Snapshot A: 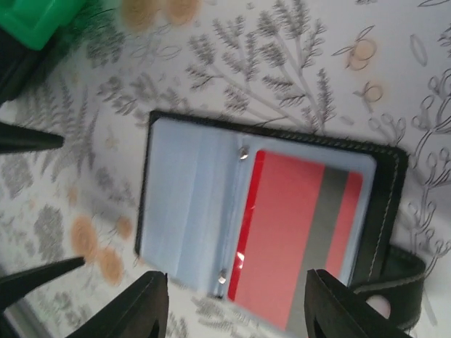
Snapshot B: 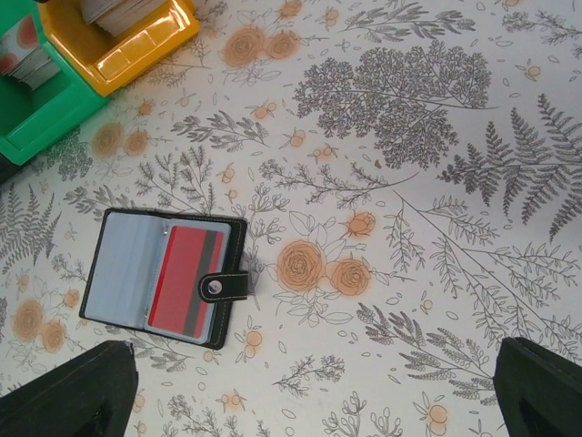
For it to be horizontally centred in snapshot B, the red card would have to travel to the right.
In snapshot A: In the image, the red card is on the right.
